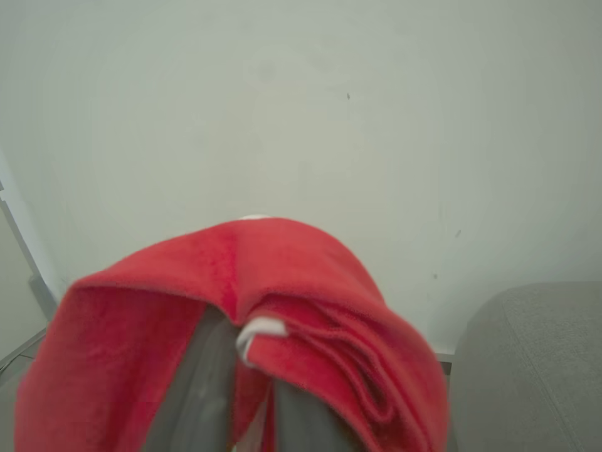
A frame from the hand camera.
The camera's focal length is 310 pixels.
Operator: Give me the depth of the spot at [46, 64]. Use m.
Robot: Close to 0.626 m.
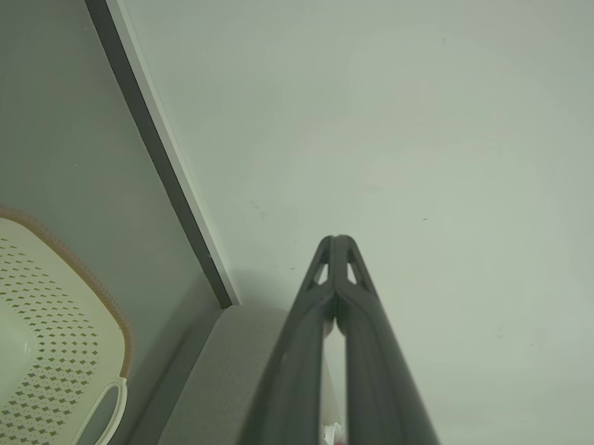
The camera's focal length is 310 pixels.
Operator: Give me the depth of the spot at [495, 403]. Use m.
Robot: Close to 0.887 m.
